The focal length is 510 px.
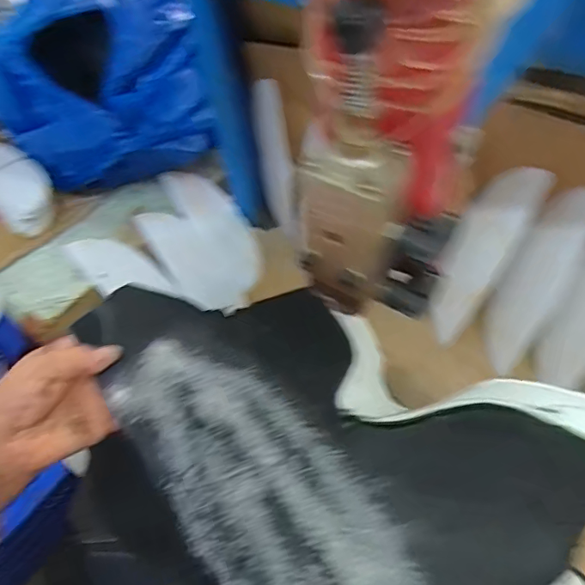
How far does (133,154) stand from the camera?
642 millimetres

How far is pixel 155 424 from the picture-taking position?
0.303 m

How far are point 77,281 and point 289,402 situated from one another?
39.5 cm

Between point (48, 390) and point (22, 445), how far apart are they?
4.0cm

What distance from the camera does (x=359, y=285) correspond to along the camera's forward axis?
22.9cm

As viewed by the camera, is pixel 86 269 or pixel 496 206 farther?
pixel 86 269

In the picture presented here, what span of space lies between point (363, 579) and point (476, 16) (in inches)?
9.29

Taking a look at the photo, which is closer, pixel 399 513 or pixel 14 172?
pixel 399 513

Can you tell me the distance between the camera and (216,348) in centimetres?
35.4

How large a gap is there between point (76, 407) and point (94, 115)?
410 mm

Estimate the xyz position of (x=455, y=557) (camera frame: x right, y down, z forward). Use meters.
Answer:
(0.076, 0.123, 0.231)

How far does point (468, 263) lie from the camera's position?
0.528 meters

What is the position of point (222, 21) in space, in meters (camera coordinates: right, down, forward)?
(-0.074, -0.288, 0.539)

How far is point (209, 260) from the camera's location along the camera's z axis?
67.3 centimetres

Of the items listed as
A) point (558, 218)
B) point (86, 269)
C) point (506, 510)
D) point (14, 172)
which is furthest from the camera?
point (14, 172)

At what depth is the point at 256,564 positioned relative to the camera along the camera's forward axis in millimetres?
248

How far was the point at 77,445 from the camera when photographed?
36.9 centimetres

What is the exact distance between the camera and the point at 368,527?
0.255 meters

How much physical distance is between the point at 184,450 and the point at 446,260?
0.363m

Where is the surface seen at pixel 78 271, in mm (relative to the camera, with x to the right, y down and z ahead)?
(-261, -25, 624)

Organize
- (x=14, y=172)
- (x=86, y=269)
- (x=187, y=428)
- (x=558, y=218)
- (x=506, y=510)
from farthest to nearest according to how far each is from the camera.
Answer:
(x=14, y=172) → (x=86, y=269) → (x=558, y=218) → (x=187, y=428) → (x=506, y=510)

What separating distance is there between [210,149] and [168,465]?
0.484m

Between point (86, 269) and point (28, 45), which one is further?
point (28, 45)
